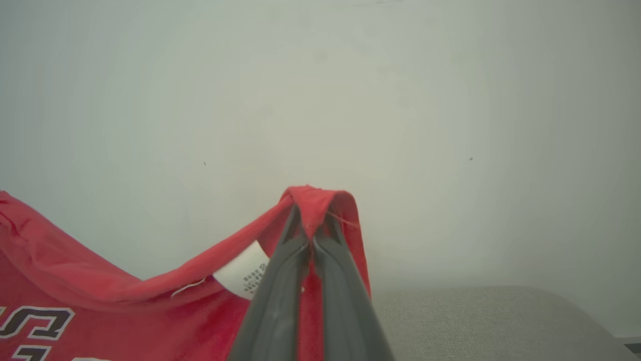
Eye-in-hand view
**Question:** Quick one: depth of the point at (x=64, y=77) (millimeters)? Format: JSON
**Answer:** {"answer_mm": 555}

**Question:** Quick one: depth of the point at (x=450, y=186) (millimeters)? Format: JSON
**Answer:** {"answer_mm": 505}

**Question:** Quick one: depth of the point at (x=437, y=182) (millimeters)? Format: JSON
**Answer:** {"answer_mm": 506}

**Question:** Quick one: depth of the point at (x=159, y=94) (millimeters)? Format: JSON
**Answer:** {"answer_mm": 538}

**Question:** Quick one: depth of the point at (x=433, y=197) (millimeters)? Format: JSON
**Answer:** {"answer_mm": 520}

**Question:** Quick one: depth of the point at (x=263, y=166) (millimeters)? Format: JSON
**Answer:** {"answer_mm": 561}

